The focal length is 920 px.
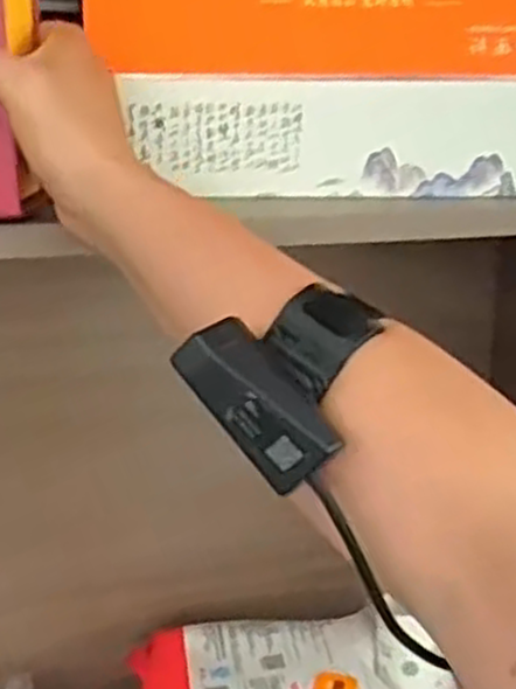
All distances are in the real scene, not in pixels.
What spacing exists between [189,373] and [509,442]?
0.417ft

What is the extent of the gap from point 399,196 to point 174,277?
0.753ft

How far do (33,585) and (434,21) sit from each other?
0.58 meters

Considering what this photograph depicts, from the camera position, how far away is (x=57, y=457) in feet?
2.61

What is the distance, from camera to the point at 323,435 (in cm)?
35.2

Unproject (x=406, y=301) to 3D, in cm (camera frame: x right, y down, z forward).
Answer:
(15.0, -4.3, 94.0)

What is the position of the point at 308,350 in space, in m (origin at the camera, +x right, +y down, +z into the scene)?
(0.021, 0.003, 0.380)

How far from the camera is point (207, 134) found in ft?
1.89

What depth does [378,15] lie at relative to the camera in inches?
22.48

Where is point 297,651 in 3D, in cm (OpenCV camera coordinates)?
(3.3, 26.1, 77.8)

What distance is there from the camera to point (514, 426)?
1.209 ft

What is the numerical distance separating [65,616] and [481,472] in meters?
0.58

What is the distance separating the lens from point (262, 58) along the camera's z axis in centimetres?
59.1

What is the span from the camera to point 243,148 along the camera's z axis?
582mm

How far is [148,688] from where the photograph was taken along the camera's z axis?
737mm

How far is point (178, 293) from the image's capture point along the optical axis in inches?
16.51
